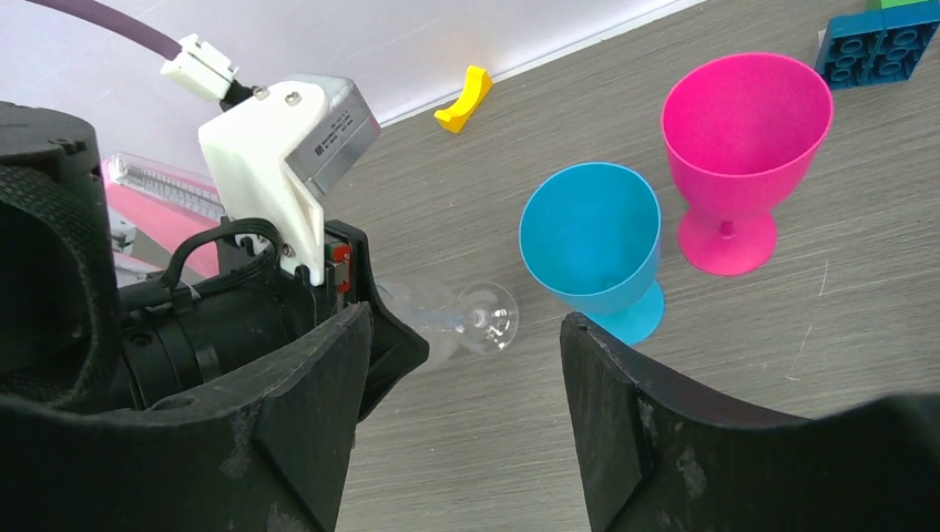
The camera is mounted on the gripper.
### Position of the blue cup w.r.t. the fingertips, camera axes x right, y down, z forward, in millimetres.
(86, -52, 183)

